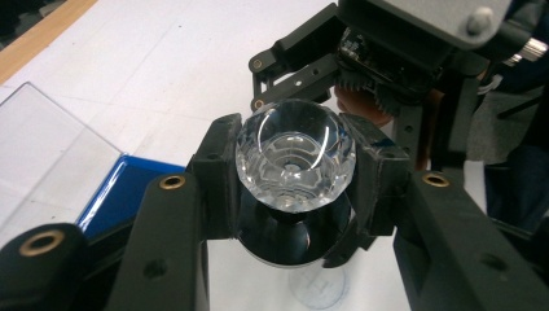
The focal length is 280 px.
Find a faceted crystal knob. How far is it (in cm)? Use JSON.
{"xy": [294, 141], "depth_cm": 9.0}
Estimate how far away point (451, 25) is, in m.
0.093
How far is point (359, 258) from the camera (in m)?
0.201
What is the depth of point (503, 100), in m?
1.167
